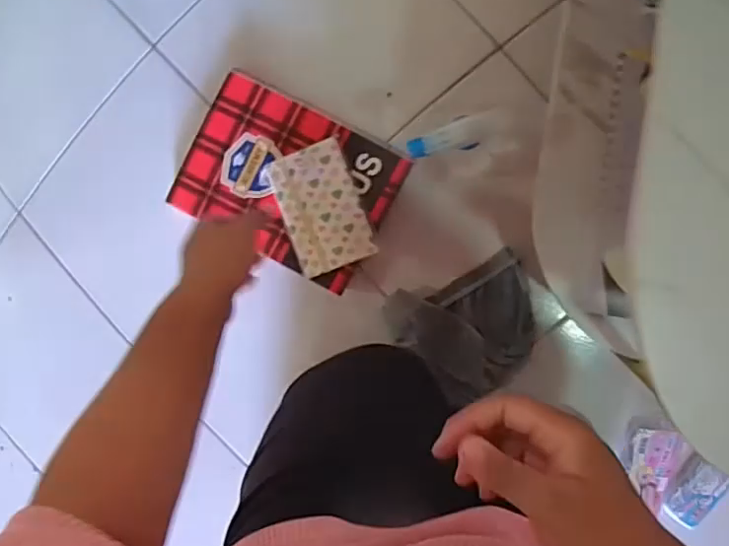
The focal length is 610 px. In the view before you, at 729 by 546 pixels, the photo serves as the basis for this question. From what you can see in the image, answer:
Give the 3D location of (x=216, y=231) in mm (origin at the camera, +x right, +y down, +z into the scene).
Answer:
(-128, -37, 515)

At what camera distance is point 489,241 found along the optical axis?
2.318 ft

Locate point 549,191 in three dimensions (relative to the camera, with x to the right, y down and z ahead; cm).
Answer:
(18.1, -8.4, 57.9)

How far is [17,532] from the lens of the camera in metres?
0.294

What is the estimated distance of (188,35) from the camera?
27.55 inches

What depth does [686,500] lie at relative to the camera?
0.712m

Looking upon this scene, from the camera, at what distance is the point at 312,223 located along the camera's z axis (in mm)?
679

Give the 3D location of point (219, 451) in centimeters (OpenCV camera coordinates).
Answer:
(-19.9, 23.8, 78.0)

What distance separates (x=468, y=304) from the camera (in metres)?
0.723

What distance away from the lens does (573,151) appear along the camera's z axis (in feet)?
1.858

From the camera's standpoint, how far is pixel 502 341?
2.390ft

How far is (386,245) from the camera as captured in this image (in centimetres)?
72.1
